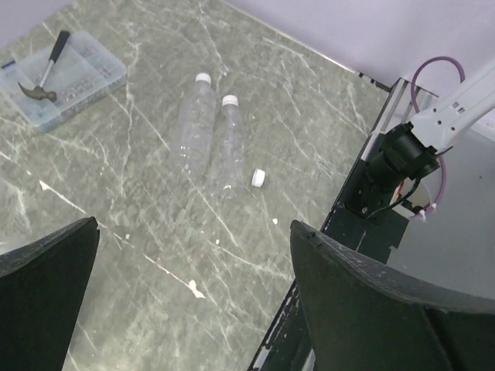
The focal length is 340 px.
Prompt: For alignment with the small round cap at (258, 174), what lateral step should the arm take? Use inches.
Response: 3.6 inches right, more or less.

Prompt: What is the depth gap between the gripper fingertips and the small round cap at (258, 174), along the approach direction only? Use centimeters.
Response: About 30.0 centimeters.

